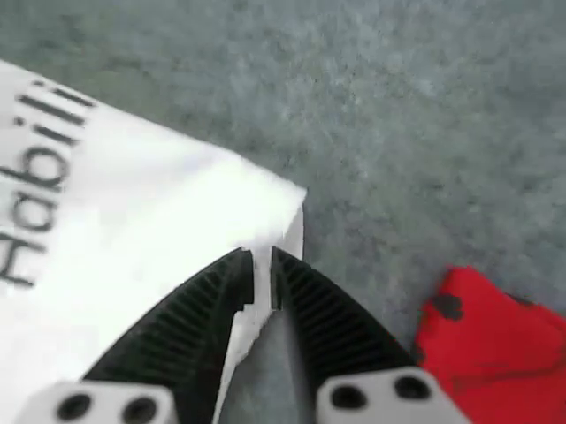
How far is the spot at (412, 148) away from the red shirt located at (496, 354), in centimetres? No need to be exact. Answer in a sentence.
The distance of the spot at (412, 148) from the red shirt located at (496, 354) is about 9 centimetres.

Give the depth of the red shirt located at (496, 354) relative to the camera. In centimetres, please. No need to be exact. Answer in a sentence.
From the lens, the red shirt located at (496, 354) is about 17 centimetres away.

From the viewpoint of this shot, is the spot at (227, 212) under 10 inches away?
Yes.

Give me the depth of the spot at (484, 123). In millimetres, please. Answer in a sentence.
Along the camera's viewing axis, the spot at (484, 123) is 169 millimetres out.

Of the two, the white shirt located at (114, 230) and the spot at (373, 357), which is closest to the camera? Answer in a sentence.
Out of the white shirt located at (114, 230) and the spot at (373, 357), closest to the camera is the spot at (373, 357).

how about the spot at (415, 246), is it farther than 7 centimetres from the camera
Yes.

